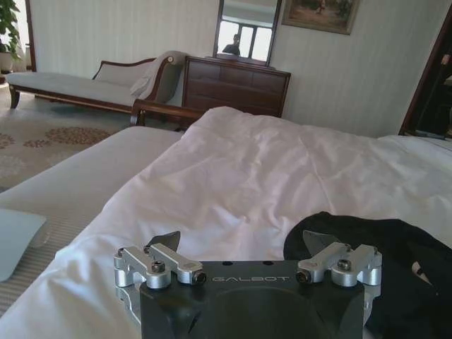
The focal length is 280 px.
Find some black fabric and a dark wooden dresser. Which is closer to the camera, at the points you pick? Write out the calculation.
Black fabric: at (413, 308), depth ≈ 41.3 cm
Dark wooden dresser: at (255, 90), depth ≈ 302.8 cm
Compare the depths: 41.3 < 302.8
Answer: black fabric
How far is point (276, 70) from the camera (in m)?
3.016
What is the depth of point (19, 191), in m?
0.855
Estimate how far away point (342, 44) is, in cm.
319.2
